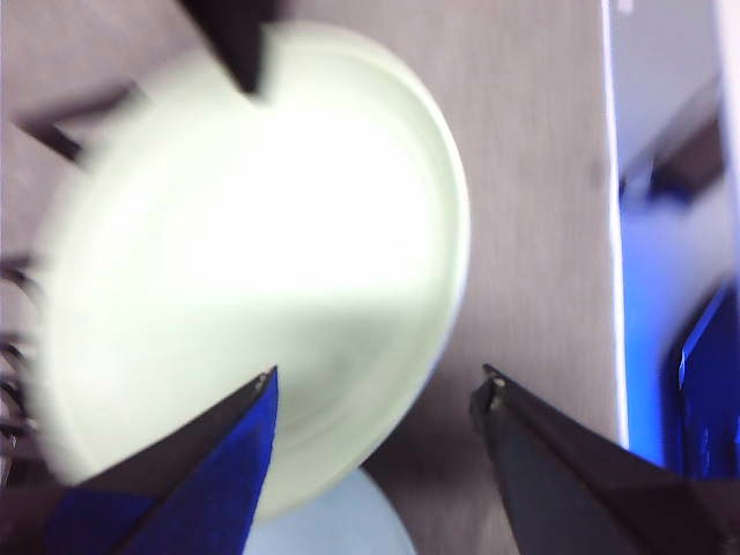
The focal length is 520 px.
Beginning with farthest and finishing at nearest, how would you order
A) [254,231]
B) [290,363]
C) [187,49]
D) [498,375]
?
[187,49] > [254,231] > [290,363] > [498,375]

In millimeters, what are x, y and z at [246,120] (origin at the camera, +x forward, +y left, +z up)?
(254, 64, 76)

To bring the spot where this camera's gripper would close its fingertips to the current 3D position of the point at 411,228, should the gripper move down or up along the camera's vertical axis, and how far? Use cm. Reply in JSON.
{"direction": "up", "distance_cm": 5.0}

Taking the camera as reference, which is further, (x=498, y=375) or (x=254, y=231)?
(x=254, y=231)

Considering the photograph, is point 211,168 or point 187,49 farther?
point 187,49

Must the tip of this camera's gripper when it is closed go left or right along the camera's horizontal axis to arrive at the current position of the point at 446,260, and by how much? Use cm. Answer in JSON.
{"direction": "right", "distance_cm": 2.5}

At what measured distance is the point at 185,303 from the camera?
25.2 cm

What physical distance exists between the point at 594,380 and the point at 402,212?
117 mm

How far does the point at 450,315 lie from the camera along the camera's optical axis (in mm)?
192

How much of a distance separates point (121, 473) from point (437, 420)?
0.20 m

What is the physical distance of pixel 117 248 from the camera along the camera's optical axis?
10.35 inches

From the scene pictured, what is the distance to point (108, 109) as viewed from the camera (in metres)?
0.33

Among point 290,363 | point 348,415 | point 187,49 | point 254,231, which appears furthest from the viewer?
point 187,49

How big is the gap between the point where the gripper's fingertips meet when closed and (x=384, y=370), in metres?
0.08

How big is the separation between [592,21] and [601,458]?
28.2 centimetres

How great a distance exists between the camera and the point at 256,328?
0.24 metres

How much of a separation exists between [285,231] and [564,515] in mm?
184

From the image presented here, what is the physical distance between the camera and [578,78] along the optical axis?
286mm

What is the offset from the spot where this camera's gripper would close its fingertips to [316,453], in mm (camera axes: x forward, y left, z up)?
(70, 24, -35)

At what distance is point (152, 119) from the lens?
26.4cm

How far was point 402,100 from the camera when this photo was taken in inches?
8.46

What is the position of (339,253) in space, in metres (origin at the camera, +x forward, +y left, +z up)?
(0.232, 0.017, 0.011)

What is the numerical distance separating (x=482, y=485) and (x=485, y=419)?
0.455 feet

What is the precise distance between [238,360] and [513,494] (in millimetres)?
156

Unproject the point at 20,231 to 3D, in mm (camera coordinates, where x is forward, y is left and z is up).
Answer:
(470, 319, 41)

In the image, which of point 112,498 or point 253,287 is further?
point 253,287

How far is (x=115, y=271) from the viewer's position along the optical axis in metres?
0.26
